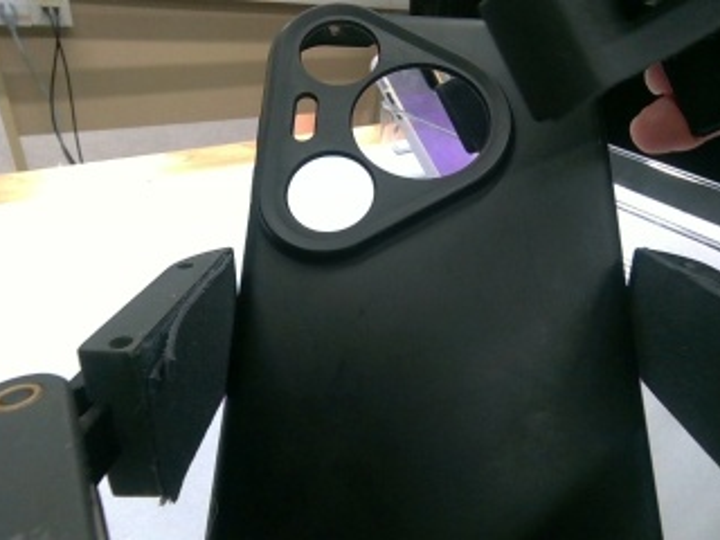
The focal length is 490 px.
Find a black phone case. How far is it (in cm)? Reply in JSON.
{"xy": [435, 419], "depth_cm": 8.1}
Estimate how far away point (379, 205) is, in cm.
9.1
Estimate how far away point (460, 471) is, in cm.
7.9
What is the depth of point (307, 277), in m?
0.088
